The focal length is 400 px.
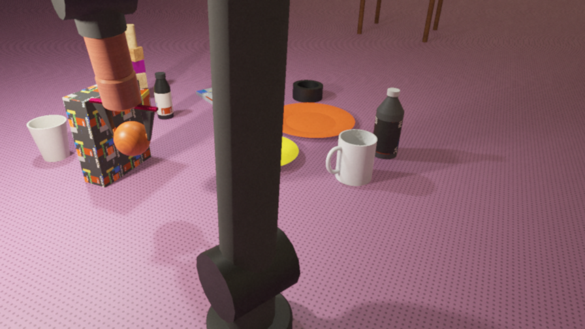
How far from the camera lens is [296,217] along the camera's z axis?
0.832 m

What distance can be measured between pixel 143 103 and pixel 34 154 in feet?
1.064

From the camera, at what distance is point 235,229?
0.452m

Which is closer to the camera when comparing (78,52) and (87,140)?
(87,140)

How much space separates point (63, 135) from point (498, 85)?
154.3 cm

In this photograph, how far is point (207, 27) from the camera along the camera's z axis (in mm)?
2419

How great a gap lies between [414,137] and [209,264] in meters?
0.850

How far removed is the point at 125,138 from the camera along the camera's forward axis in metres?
0.737

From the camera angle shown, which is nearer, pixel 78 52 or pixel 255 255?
pixel 255 255

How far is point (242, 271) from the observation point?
48.1cm

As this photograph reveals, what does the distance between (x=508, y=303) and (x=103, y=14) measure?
2.531ft

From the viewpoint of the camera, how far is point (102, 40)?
620mm

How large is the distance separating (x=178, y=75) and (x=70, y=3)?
1.082 metres

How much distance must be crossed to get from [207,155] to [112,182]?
240 mm

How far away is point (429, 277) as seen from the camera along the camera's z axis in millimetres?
696

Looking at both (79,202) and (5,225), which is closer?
(5,225)

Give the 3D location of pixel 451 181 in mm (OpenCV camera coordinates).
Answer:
(383, 42, 972)

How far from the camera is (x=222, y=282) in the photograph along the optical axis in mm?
477

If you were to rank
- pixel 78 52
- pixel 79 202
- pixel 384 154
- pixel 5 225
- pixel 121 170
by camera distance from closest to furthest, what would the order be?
pixel 5 225, pixel 79 202, pixel 121 170, pixel 384 154, pixel 78 52

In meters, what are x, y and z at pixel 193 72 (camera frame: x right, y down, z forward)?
(-0.406, -0.379, 1.659)

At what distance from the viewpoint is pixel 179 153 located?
3.458 feet

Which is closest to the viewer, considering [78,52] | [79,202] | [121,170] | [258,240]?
[258,240]

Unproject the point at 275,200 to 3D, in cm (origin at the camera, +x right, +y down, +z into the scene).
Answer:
(-1.9, 4.0, 45.3)
